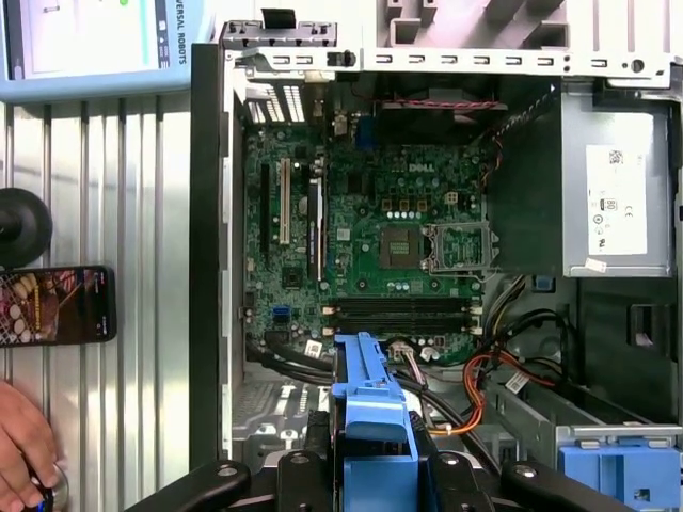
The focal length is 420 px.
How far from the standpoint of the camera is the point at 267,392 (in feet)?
1.298

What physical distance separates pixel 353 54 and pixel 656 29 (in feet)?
1.324

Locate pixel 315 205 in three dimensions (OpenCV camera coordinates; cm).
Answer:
(-2.3, -4.8, 36.4)

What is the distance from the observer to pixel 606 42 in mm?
461

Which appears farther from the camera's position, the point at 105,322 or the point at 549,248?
the point at 105,322

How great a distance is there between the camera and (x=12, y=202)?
0.434 m

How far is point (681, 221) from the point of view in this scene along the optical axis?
29.1 centimetres

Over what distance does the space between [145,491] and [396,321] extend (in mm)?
319

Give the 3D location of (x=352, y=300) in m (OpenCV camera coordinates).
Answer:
(0.011, 0.040, 0.426)

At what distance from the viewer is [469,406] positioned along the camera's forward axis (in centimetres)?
43.8

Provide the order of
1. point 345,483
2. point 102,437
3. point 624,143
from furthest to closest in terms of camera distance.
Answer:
point 102,437, point 624,143, point 345,483

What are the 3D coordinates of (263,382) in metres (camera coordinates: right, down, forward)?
(-0.080, 0.124, 0.432)

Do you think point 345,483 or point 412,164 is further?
point 412,164

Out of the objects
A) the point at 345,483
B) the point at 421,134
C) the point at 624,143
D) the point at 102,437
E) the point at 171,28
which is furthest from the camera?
the point at 102,437

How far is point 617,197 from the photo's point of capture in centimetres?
29.9

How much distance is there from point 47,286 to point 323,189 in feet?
1.010

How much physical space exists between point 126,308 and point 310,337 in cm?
19.8

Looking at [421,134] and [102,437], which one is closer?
[421,134]

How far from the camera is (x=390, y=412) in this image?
0.117 m

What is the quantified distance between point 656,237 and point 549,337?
0.580 ft

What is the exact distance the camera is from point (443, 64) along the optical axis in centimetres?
28.2

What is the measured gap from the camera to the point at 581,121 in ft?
0.984

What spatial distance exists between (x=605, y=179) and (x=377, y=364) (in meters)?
0.241
